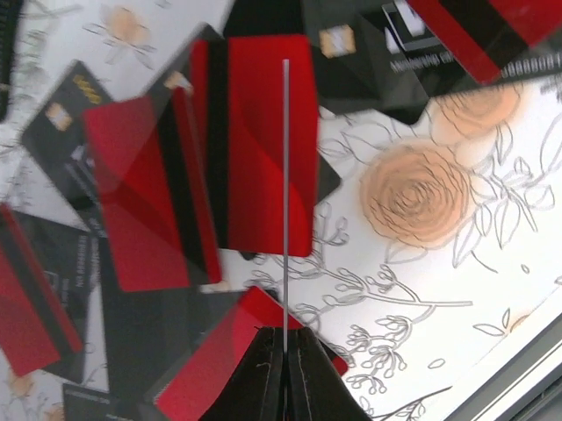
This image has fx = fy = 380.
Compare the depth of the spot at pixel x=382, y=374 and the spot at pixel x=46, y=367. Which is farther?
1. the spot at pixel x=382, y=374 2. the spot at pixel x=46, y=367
2. the spot at pixel x=46, y=367
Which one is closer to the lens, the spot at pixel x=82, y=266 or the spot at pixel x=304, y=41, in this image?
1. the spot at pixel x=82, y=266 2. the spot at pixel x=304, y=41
2. the spot at pixel x=304, y=41
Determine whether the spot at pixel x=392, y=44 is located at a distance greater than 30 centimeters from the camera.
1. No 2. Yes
1. No
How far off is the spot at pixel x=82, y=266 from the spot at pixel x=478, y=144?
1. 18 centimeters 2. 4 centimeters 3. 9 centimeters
1. 18 centimeters
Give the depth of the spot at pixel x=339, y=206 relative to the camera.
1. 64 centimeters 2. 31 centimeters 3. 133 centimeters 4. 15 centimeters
4. 15 centimeters
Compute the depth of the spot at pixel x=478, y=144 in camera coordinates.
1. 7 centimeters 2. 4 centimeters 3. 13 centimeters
3. 13 centimeters
